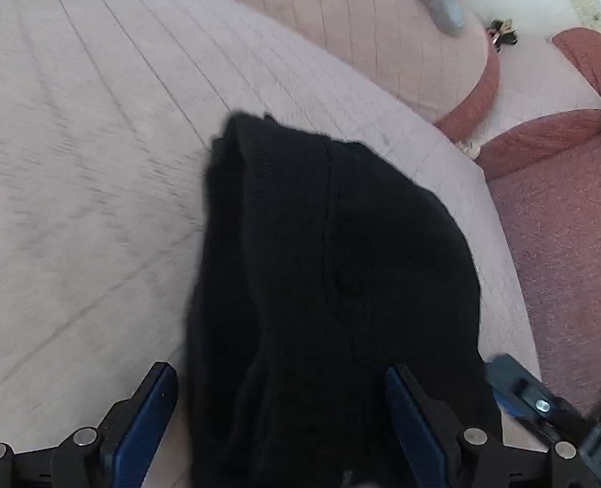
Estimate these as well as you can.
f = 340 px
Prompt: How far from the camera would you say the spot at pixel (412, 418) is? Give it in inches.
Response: 3.4 in

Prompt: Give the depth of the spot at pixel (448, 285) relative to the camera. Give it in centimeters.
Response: 17.2 cm

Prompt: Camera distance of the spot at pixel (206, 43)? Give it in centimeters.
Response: 21.6 cm

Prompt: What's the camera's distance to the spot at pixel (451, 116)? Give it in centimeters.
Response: 50.6 cm

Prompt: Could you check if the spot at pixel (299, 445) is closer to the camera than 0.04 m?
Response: no

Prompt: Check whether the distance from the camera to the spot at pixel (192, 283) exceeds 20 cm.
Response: no

